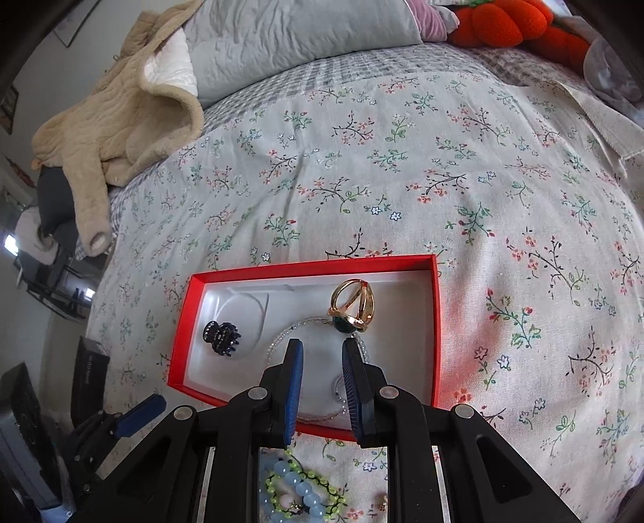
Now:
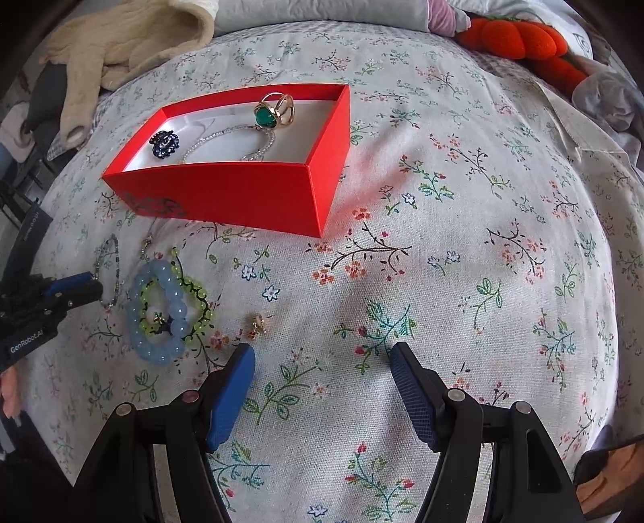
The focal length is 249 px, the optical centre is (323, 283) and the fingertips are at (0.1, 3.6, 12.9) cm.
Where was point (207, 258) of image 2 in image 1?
[325, 457]
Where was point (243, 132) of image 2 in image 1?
[317, 327]
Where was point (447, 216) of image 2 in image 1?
[536, 362]
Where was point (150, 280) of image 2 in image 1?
[271, 474]
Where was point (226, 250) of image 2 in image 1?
[343, 452]
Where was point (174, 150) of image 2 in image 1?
[237, 343]
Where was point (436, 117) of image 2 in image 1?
[505, 206]
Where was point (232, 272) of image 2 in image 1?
[354, 468]
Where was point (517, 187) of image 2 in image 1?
[591, 275]
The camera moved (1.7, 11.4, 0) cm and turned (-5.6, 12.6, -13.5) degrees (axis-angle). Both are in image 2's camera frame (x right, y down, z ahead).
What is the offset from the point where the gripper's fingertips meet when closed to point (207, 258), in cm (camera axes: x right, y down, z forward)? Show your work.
Match in image 1: (325, 457)
Lens distortion: too large to triangulate
Depth by eye ≈ 14.4 cm
Right of the camera ≈ -7.3 cm
Down from the camera ≈ -1.6 cm
From the fingertips = (right, down, depth) - fingertips = (-7.3, -1.6, 14.4) - (0.1, 3.6, 12.9) = (-7.4, -5.2, 1.5) cm
Would closing now pinch that exact spot? no
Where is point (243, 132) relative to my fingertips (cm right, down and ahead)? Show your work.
Match in image 1: (317, 327)
Lens distortion: too large to triangulate
Depth by eye ≈ 14.3 cm
Right of the camera ≈ -5.5 cm
Down from the camera ≈ -10.5 cm
From the fingertips = (right, down, depth) - fingertips = (-5.5, -10.5, 14.3) - (0.1, 3.6, 12.9) = (-5.6, -14.1, 1.4) cm
Would closing now pinch that exact spot? no
